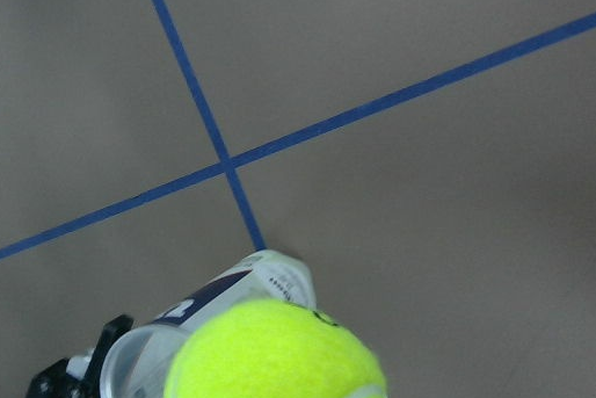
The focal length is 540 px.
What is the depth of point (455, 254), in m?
0.421
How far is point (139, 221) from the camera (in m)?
0.500
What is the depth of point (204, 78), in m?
0.461
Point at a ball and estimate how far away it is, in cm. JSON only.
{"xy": [273, 386], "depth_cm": 13.6}
